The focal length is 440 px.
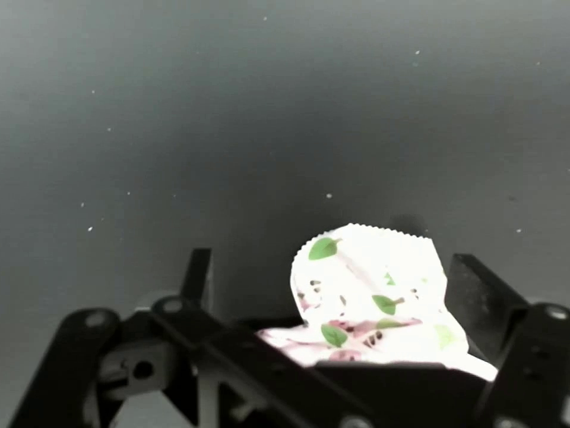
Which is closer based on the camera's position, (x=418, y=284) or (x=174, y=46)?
(x=174, y=46)

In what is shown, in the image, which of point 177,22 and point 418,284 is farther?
point 418,284

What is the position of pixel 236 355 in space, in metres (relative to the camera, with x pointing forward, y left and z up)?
(0.088, 0.010, -0.029)

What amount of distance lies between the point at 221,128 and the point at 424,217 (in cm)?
11.1

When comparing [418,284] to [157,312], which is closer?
[157,312]

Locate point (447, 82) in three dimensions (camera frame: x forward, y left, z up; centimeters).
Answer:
(20.5, -7.3, 6.0)

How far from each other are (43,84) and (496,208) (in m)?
0.226

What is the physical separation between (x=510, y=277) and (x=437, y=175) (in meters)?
0.075

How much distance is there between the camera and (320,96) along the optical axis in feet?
0.662

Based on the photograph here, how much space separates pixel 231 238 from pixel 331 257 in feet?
0.170

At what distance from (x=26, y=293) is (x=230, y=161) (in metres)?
0.132

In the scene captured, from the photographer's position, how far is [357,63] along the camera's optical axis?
0.650ft

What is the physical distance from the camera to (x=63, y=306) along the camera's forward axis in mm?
228

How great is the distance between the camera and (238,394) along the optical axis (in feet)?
0.278

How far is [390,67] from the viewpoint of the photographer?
0.656ft

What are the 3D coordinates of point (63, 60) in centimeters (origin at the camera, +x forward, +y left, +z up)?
(18.6, 9.8, 6.8)

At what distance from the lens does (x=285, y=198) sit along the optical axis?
21.8 centimetres

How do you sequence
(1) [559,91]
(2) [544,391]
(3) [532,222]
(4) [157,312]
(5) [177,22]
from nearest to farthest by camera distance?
(2) [544,391] → (4) [157,312] → (5) [177,22] → (1) [559,91] → (3) [532,222]

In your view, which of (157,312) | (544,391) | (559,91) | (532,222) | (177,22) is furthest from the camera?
(532,222)

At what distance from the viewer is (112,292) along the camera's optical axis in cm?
22.8

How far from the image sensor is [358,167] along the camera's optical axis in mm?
215

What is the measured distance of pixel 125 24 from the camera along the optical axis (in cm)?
18.3

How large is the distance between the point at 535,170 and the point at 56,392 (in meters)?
0.226
